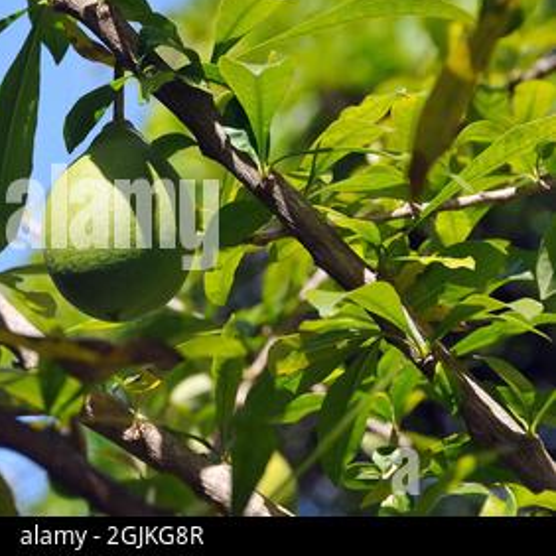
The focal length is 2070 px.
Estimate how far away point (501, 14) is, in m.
0.892
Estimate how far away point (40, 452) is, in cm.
86.1
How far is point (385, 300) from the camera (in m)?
1.088
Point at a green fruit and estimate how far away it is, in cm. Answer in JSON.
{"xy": [113, 223], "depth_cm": 111.6}
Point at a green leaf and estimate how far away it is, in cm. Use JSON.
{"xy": [357, 14], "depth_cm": 108.0}
